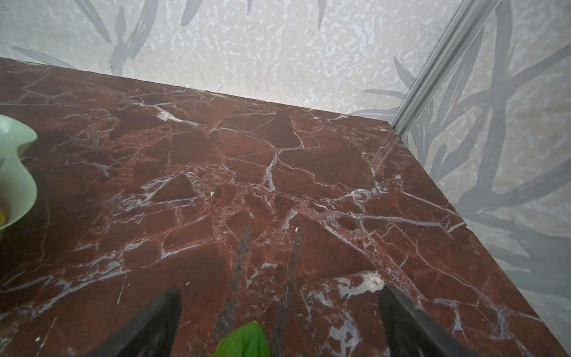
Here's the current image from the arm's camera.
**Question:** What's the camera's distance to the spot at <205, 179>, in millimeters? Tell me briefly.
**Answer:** Estimated at 243 millimetres.

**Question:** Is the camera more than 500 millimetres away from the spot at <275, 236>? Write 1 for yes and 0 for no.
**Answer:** 0

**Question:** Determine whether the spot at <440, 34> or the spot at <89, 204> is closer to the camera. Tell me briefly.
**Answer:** The spot at <89, 204>.

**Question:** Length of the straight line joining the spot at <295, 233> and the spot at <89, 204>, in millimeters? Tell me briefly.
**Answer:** Best guess: 204 millimetres.

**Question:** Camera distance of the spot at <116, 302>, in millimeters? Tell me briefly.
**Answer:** Roughly 148 millimetres.

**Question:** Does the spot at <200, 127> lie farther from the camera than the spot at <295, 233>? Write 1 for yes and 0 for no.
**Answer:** 1

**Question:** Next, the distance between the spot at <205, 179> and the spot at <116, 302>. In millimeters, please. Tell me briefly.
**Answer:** 131 millimetres

